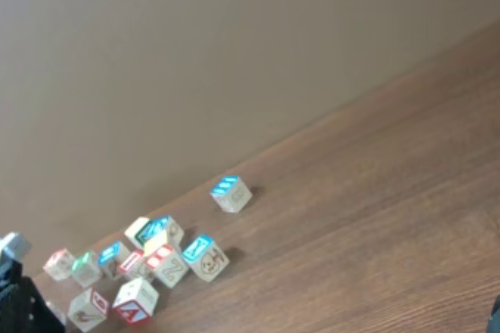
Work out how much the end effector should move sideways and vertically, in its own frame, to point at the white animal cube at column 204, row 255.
2.0 inches to the left, then 8.6 inches down
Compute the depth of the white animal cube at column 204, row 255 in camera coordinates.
18.1 inches
